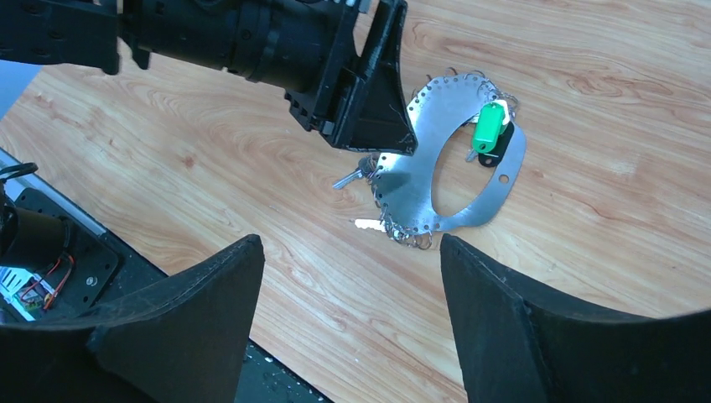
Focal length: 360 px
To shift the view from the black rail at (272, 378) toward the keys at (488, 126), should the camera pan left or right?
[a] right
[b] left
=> a
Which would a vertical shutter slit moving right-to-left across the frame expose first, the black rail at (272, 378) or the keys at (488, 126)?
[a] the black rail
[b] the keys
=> b
